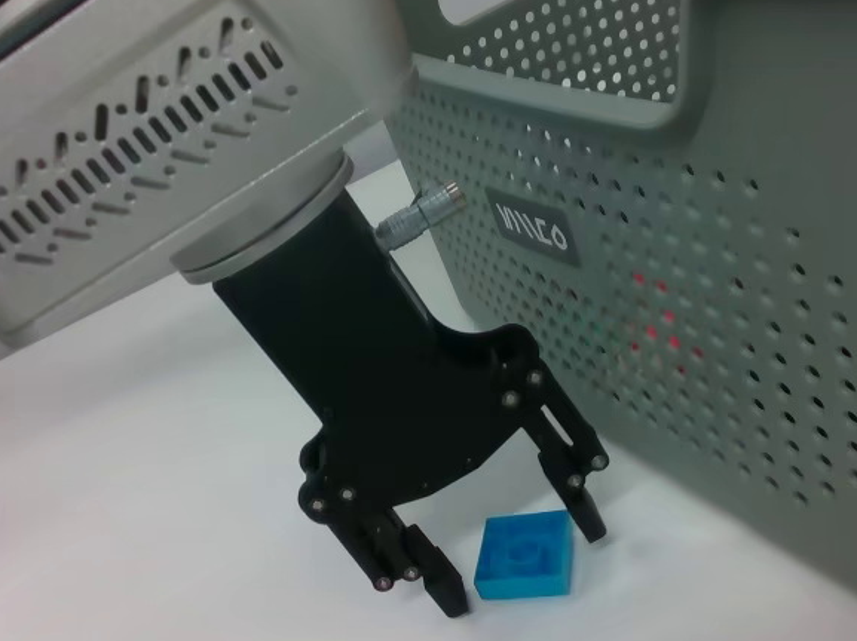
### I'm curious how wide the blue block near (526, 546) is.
roughly 3.3 cm

